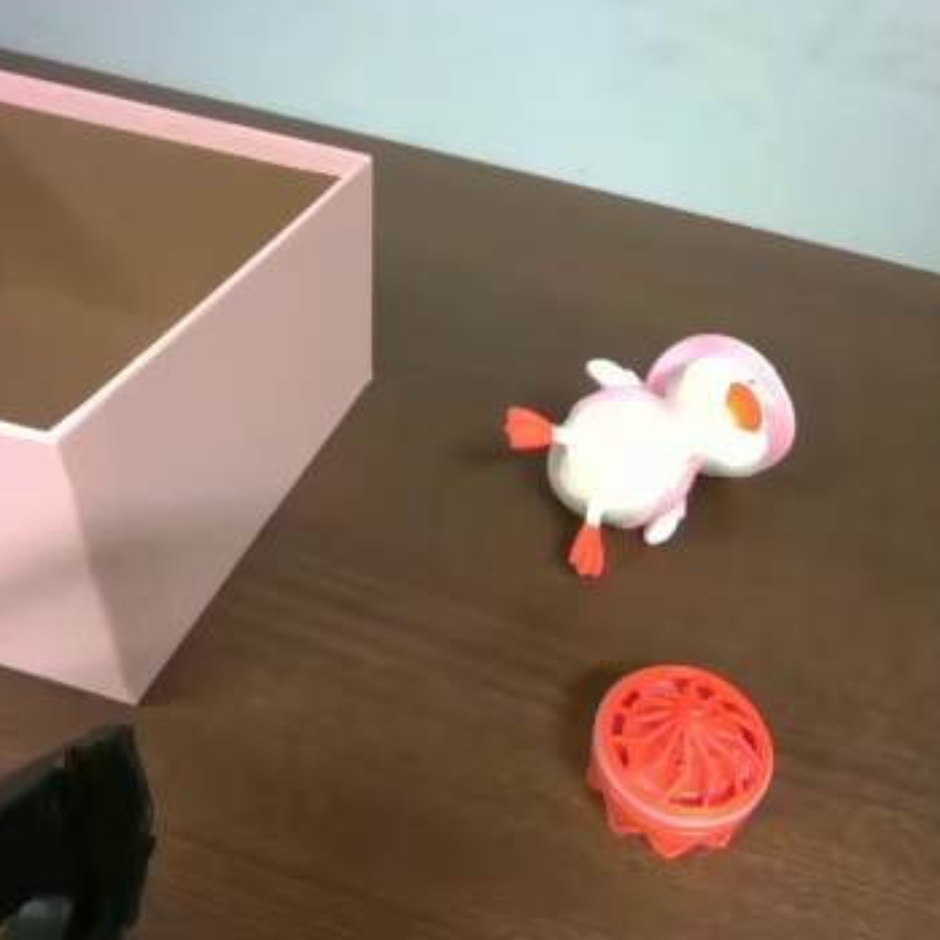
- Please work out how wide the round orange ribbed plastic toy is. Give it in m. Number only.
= 0.049
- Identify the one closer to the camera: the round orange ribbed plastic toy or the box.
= round orange ribbed plastic toy
